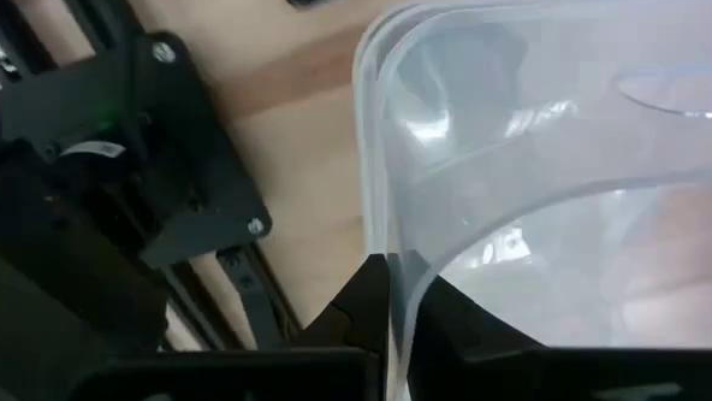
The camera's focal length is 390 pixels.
What is the depth value of point (249, 21), in meters?
Answer:
About 0.215 metres.
What depth would a depth sensor at the camera report for point (135, 141), in meters?
Answer:
The depth is 0.191 metres.
Checking: how far is point (410, 119) from my camera right now, in meters?
Answer:
0.237 metres or so.
Who's closer to the camera, point (119, 318) or point (61, 148)?
Answer:
Point (119, 318) is the nearer one.
